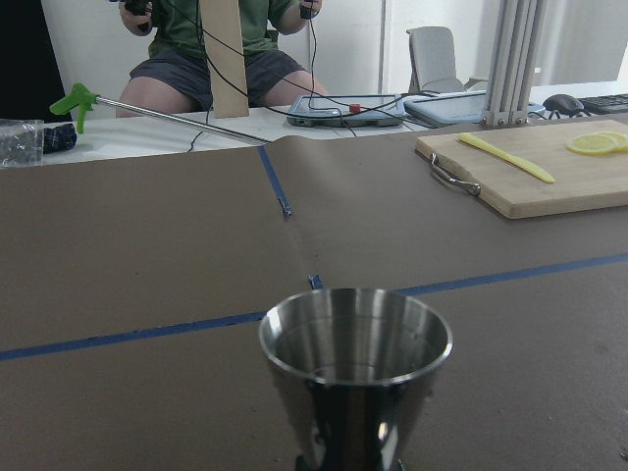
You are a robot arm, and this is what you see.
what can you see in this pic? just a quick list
metal cup, cutting board, yellow knife, lemon slices, blue tape, green-handled grabber, computer mouse, keyboard, chair, person
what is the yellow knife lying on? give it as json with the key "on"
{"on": "wooden cutting board"}
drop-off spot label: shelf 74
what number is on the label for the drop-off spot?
74
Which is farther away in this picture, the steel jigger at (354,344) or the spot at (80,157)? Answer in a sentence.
Measured from the camera, the farther of the steel jigger at (354,344) and the spot at (80,157) is the spot at (80,157).
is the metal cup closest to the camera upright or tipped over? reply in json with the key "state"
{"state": "upright"}
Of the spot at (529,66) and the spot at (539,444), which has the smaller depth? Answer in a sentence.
Between the spot at (539,444) and the spot at (529,66), the nearer to the camera turns out to be the spot at (539,444).
